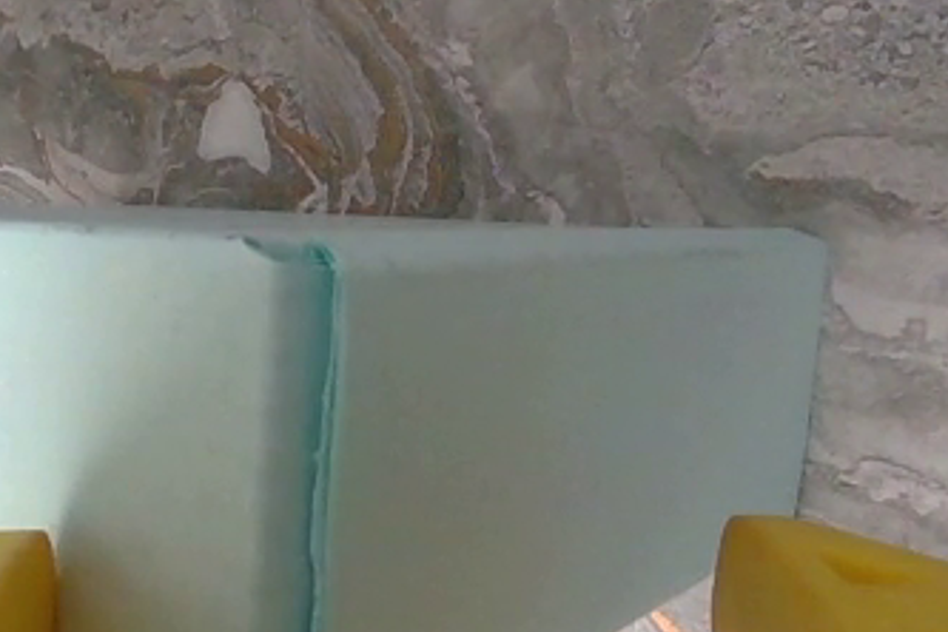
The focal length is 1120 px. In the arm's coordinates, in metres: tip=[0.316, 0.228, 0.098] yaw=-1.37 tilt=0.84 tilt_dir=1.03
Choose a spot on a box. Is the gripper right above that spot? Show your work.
Box: pixel (180, 442)
Where the gripper would land: (395, 578)
Error right in the image ≈ -0.006 m
Error up in the image ≈ 0.014 m
Image right, in the arm's axes = (cos(yaw), sin(yaw)) = (cos(-1.37), sin(-1.37)) = (0.199, -0.980)
Image up, in the arm's axes = (-sin(yaw), cos(yaw)) = (0.980, 0.199)
Move = error right × image right + error up × image up = -0.006 × (0.199, -0.980) + 0.014 × (0.980, 0.199) = (0.013, 0.009) m
Goal = tip + move = (0.316, 0.228) + (0.013, 0.009) = (0.329, 0.237) m
Length of the move = √(0.013² + 0.009²) = 0.016 m
Lined up (within 0.02 m)? 0.016 < 0.02, so yes
